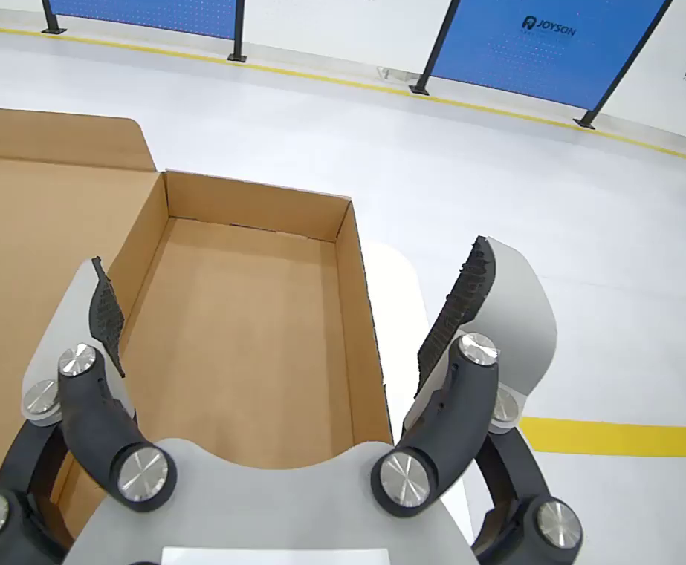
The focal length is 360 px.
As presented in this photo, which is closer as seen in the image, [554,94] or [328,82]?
[328,82]

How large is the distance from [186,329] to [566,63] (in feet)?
10.94

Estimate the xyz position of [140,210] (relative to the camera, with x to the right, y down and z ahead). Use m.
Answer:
(-0.190, -0.063, 0.306)

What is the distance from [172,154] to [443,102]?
2.08 metres

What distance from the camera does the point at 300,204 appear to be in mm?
394

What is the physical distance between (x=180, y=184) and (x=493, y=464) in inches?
14.60

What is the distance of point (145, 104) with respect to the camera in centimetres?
177.6

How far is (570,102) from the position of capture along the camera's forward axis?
112.71 inches

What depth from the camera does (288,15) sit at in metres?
2.29

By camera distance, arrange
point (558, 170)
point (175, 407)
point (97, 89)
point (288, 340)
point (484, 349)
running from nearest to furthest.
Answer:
1. point (484, 349)
2. point (175, 407)
3. point (288, 340)
4. point (97, 89)
5. point (558, 170)

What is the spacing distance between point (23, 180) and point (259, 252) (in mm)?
245

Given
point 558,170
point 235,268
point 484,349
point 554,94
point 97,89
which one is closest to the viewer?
point 484,349

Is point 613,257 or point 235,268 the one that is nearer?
point 235,268

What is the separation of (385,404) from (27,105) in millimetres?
2309

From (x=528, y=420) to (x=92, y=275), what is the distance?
1296 millimetres

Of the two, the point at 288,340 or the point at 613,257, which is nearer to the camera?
the point at 288,340

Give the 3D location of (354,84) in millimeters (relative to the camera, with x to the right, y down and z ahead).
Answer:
(69, -1462, 2568)

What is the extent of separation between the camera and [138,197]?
1.041ft

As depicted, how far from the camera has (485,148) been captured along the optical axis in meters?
2.34

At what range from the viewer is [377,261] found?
43.7cm

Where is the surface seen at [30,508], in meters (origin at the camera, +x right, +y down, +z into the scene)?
(-0.059, 0.044, 0.063)

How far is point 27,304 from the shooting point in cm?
22.8

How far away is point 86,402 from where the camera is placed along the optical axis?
68 mm
